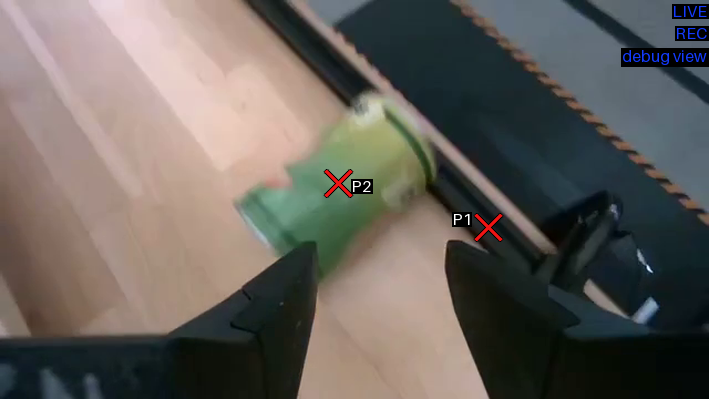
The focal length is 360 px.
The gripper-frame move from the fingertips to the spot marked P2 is 1.8 centimetres to the left, 0.1 centimetres up and 7.3 centimetres forward.
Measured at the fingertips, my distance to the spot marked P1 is 12.6 centimetres.
